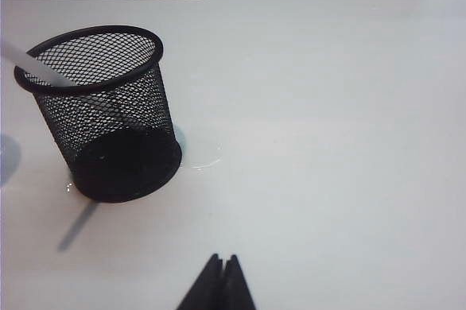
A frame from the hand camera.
Do we move right or left to line up with the straw at pixel column 32, row 66?
Answer:
Left.
Need depth of the straw at pixel column 32, row 66 from the camera. In mm, please.
Answer:
209 millimeters.
